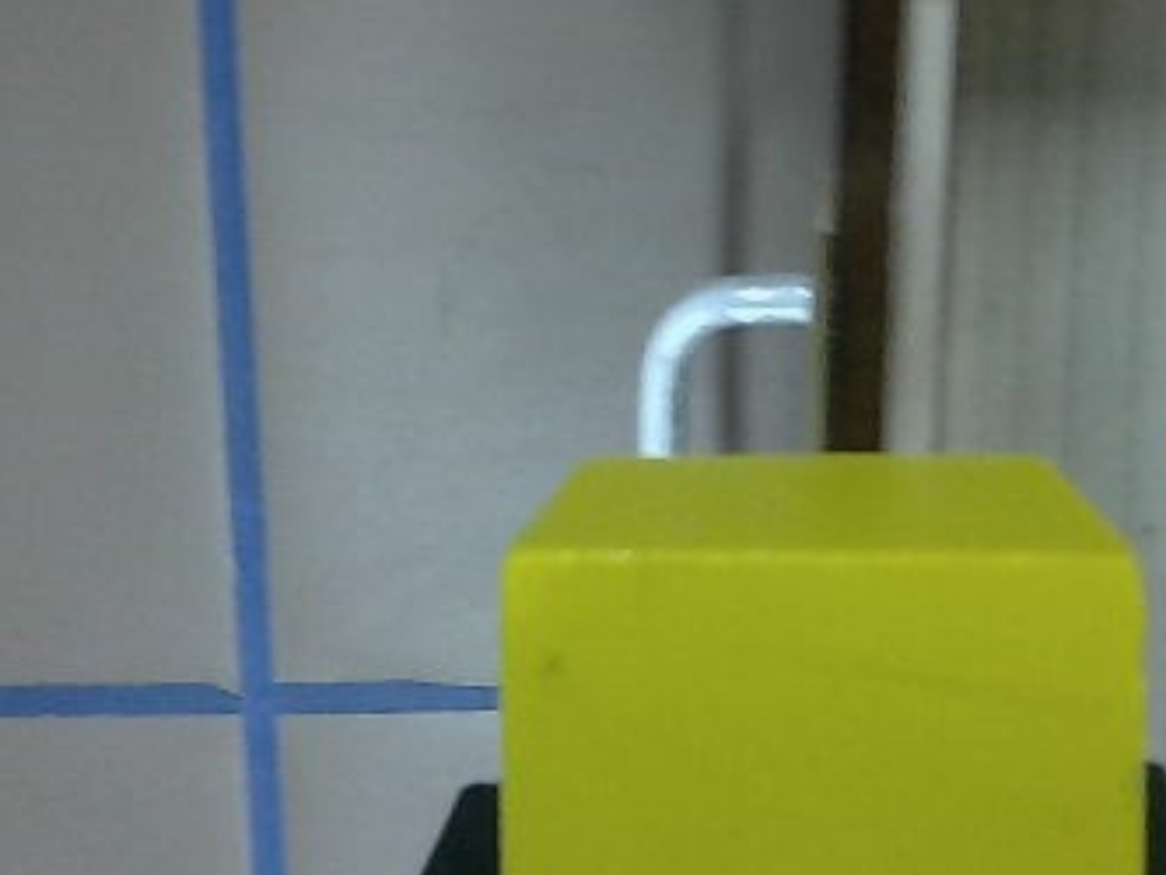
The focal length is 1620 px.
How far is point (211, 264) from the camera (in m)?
0.453
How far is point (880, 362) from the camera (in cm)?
25.8
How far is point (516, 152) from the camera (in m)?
0.445
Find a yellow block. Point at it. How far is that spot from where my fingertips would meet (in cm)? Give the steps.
Where the fingertips would meet: pixel (800, 858), depth ≈ 16.0 cm
Yellow block: pixel (824, 715), depth ≈ 12.9 cm
Ahead = object depth − fingertip depth = 12.9 − 16.0 = -3.1 cm
Right of the fingertips ≈ -0.1 cm
Down from the fingertips ≈ -2.2 cm
Distance = √(ahead² + right² + down²) = √((-3.1)² + (-0.1)² + (-2.2)²) = 3.8 cm
